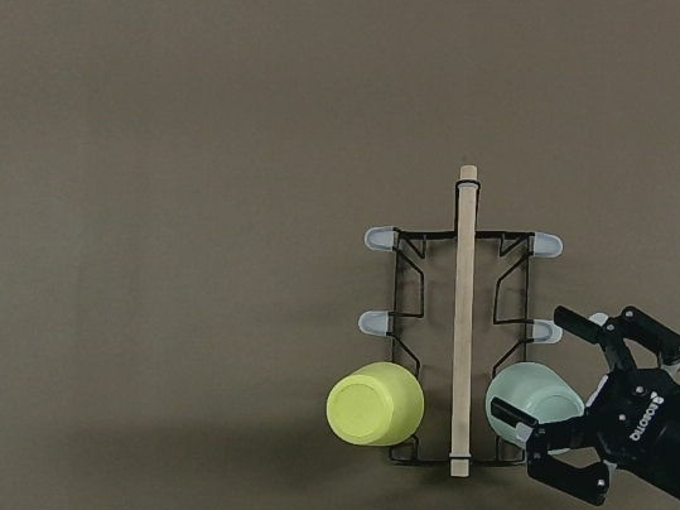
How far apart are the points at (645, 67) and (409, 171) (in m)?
0.265
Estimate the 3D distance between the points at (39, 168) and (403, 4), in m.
0.407
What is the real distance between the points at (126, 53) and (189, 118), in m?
0.094
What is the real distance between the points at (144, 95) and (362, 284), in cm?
29.9
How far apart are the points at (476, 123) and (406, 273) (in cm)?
17.1
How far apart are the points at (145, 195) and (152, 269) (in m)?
0.077
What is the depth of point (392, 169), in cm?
87.9
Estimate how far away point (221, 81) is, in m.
0.888
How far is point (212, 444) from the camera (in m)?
0.849
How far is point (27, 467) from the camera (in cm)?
83.9
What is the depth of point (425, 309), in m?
0.854
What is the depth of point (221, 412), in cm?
85.1
